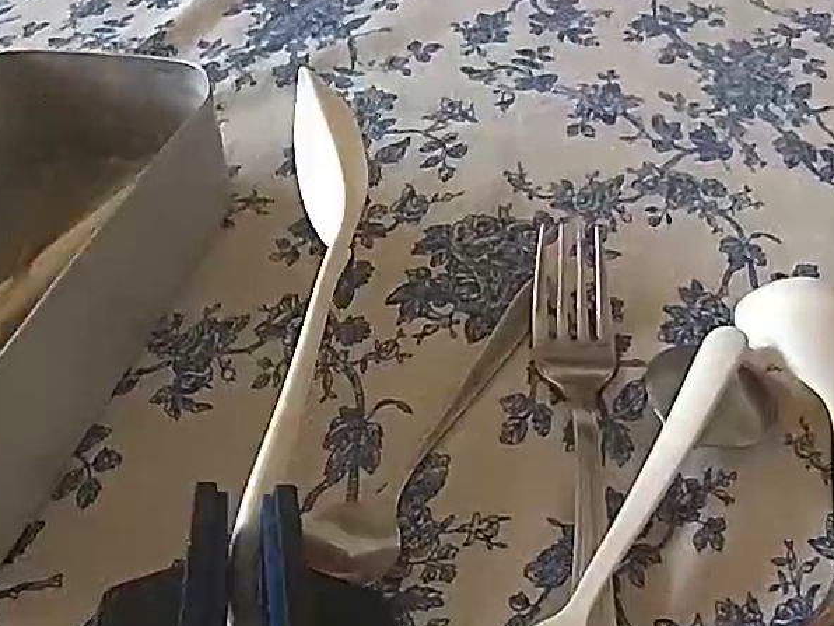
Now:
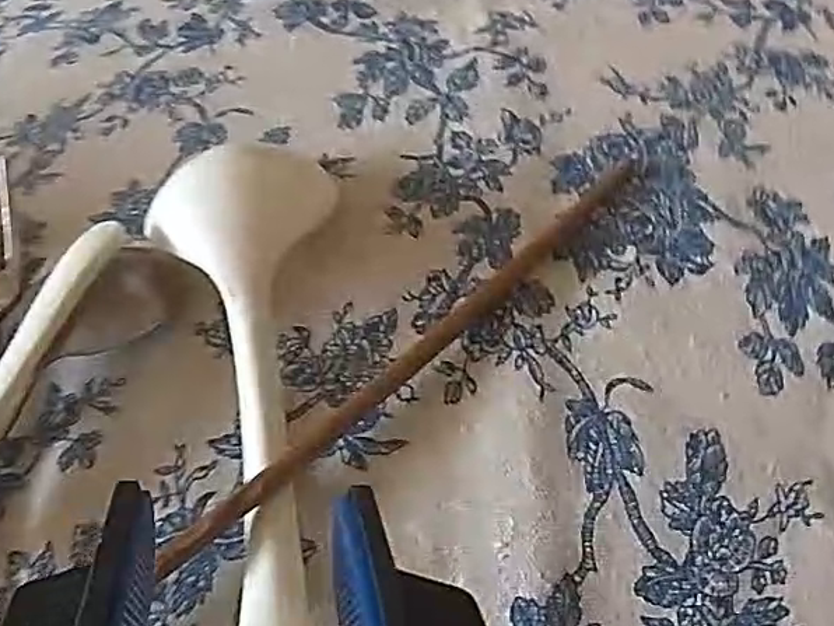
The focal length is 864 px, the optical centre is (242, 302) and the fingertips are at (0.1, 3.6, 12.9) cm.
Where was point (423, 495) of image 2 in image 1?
out of view
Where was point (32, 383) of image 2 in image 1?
[679, 466]
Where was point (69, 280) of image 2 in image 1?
[709, 379]
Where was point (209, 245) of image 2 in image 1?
[822, 373]
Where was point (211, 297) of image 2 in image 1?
[801, 416]
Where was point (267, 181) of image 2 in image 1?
out of view
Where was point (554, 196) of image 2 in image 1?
out of view
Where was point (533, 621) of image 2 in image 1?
out of view
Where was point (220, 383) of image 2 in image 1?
[814, 493]
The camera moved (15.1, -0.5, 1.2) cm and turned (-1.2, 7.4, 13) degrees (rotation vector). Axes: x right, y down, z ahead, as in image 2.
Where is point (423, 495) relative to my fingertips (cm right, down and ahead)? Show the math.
Same point in image 1: out of view, so can't triangulate
Depth by eye ≈ 18.3 cm
Right of the camera ≈ 4.0 cm
Down from the camera ≈ 4.2 cm
From the fingertips = (right, down, depth) - fingertips = (4.0, 4.2, 18.3) - (0.1, 3.6, 12.9) = (3.9, 0.6, 5.4) cm
Would the fingertips close on that exact spot? no
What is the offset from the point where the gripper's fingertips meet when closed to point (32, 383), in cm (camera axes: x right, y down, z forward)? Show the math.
Same point in image 1: (679, 466)
Lens distortion: too large to triangulate
Depth by eye ≈ 21.4 cm
Right of the camera = (x - centre x) * depth / focal length = (32 - 242) * 21.4 / 864 = -5.2 cm
Down from the camera = (y - centre y) * depth / focal length = (383 - 302) * 21.4 / 864 = 2.0 cm
From the fingertips = (right, down, depth) - fingertips = (-5.2, 2.0, 21.4) - (0.1, 3.6, 12.9) = (-5.3, -1.6, 8.5) cm
Would the fingertips close on that exact spot? no
